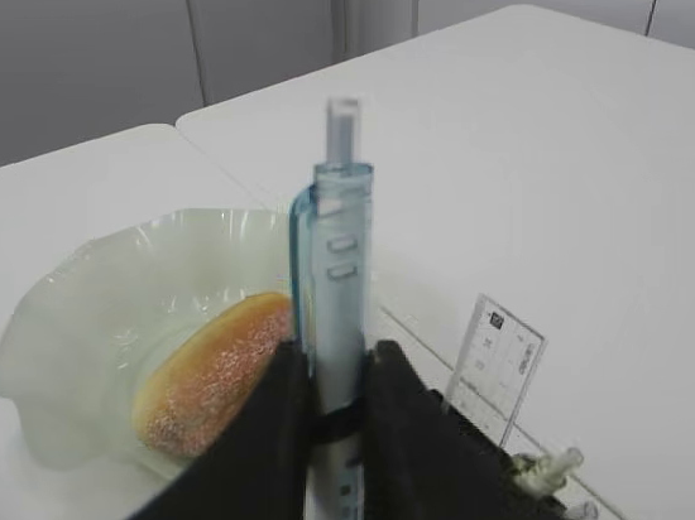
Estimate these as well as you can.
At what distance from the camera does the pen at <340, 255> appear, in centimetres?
10.5cm
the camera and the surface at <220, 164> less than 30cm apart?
no
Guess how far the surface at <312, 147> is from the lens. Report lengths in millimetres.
651mm
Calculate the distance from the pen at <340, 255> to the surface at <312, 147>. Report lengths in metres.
0.560m
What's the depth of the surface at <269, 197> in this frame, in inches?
22.7in
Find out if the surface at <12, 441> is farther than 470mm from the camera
no
